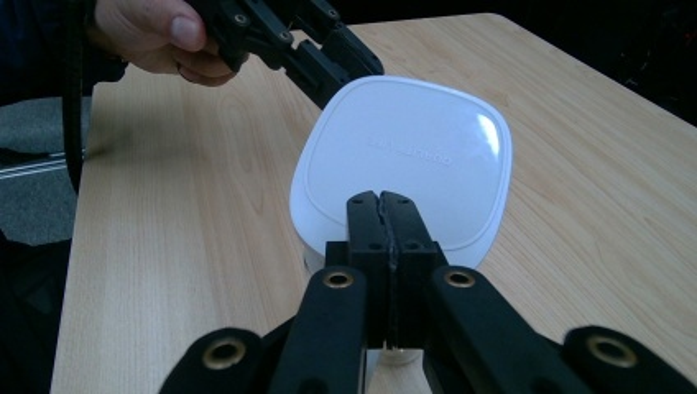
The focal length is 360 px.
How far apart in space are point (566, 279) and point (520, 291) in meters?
0.04

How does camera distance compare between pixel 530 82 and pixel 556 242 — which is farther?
pixel 530 82

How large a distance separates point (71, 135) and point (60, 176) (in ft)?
3.89

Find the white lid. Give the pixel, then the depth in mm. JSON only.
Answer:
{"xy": [406, 161], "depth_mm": 131}

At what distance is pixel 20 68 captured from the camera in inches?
9.86

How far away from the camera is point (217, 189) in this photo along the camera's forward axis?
0.28 m

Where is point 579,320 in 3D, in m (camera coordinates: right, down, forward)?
(0.146, 0.077, 0.222)

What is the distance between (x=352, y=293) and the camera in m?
0.07

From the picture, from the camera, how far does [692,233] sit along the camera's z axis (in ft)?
0.91

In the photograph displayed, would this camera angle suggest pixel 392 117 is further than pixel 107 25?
No

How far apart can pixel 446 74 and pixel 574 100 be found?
14.9 cm

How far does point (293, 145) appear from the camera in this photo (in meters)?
0.33

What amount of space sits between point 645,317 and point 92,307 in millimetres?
340

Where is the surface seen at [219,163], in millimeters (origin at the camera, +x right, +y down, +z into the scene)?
(-108, -29, 302)

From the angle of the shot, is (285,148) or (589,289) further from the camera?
(285,148)

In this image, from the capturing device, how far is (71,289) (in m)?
0.21

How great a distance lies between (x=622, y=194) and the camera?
303 mm

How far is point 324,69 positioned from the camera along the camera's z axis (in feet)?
0.69
